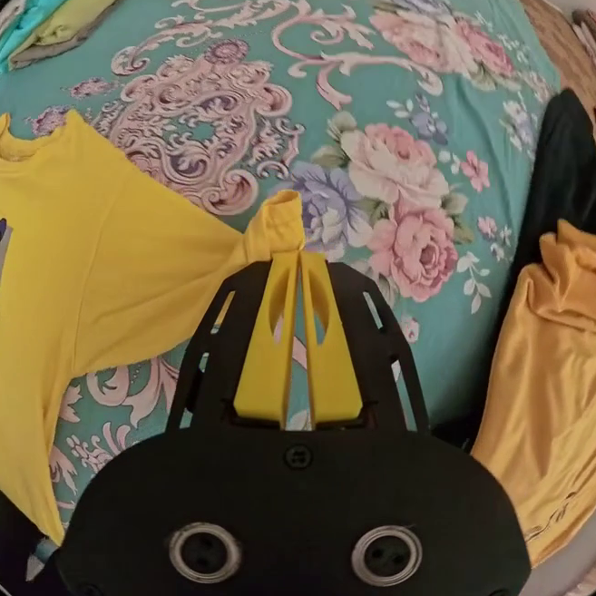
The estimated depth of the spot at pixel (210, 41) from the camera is 7.4 inches.
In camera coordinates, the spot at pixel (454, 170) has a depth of 7.9 inches.
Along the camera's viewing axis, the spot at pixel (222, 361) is 2.9 inches out.
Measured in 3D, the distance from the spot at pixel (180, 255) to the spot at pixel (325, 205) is 4.8 inches.
